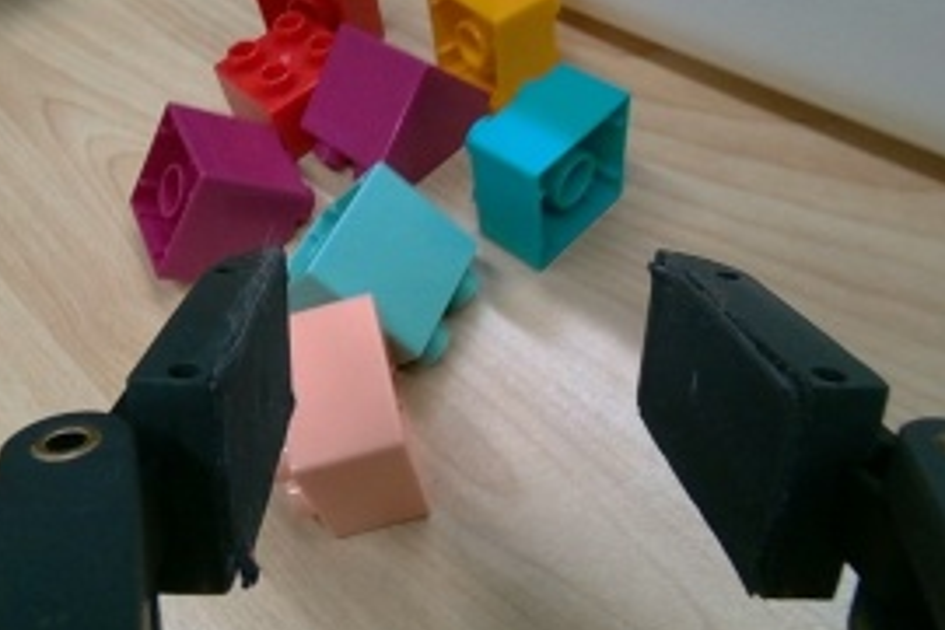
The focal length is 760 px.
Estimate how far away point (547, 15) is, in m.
0.193
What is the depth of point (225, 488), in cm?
7.2
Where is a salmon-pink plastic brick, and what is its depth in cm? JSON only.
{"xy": [348, 470], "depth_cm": 12.4}
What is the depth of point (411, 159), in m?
0.191
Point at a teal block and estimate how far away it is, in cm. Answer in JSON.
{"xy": [547, 152], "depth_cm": 15.4}
